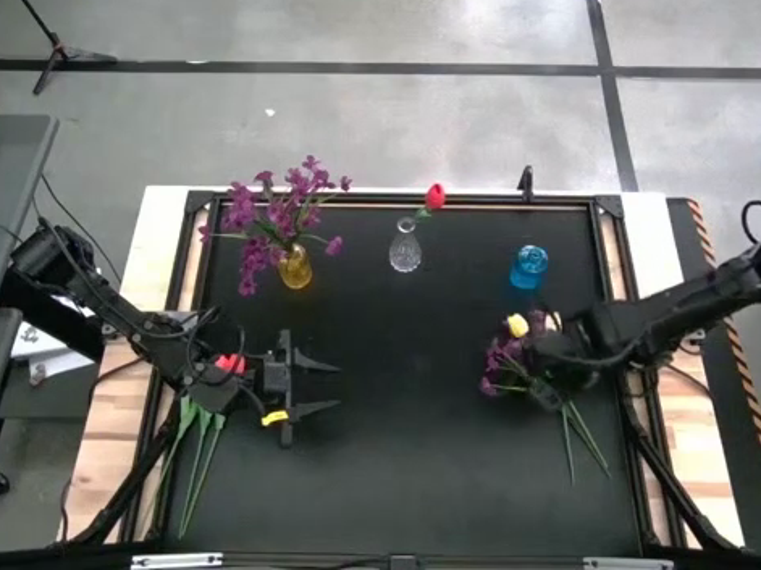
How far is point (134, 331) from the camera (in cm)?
73.4
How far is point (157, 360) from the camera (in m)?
0.755
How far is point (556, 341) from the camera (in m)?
0.785
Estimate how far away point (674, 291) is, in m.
0.715
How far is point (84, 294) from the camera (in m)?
0.688
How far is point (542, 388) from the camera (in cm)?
87.0
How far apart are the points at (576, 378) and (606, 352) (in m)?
0.130
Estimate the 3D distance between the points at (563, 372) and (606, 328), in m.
0.159
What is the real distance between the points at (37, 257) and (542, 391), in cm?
78.2
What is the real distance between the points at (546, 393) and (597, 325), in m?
0.176
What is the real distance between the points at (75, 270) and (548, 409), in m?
0.760
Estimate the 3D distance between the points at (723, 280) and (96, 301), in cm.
84.8
